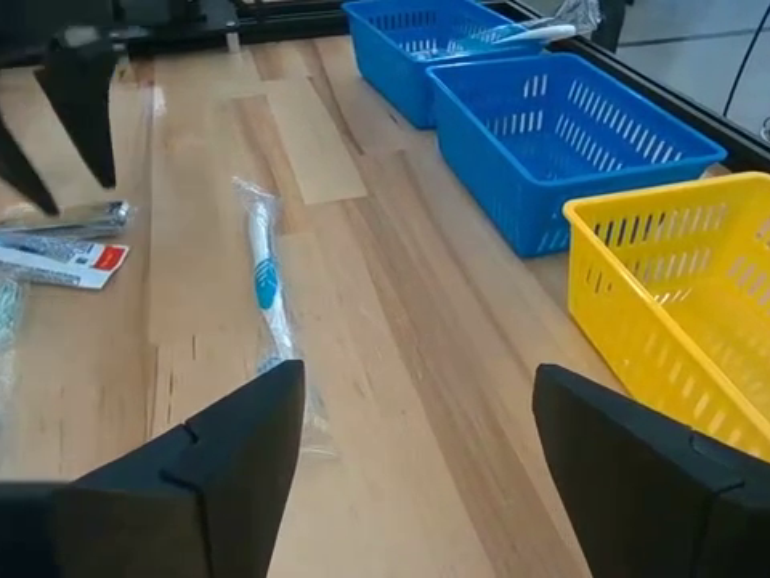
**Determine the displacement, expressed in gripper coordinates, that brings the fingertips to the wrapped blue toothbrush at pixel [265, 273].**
Go 2.7 in to the left, 1.1 in down and 6.0 in forward.

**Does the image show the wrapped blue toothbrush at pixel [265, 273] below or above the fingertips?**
In the image, the wrapped blue toothbrush at pixel [265, 273] is above the fingertips.

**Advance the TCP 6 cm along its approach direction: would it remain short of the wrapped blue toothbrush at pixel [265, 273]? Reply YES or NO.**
YES

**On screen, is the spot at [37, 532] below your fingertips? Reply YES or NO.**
YES.

